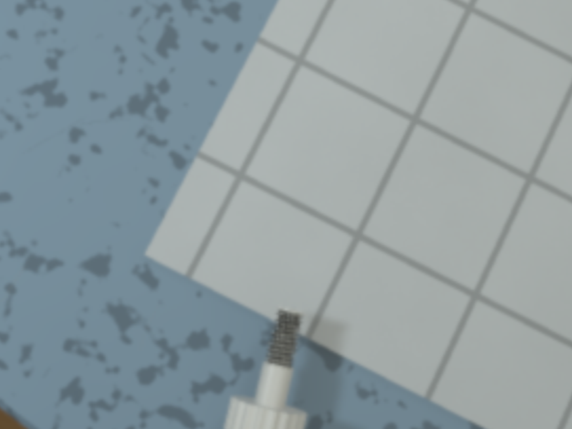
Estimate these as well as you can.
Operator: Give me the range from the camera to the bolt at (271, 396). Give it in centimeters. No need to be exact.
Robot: about 25cm
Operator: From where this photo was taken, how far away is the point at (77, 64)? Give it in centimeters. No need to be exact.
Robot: about 27cm
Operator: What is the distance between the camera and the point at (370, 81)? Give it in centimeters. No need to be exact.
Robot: about 27cm
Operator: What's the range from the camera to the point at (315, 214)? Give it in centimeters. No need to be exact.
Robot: about 27cm
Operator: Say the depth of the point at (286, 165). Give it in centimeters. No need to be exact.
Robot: about 27cm
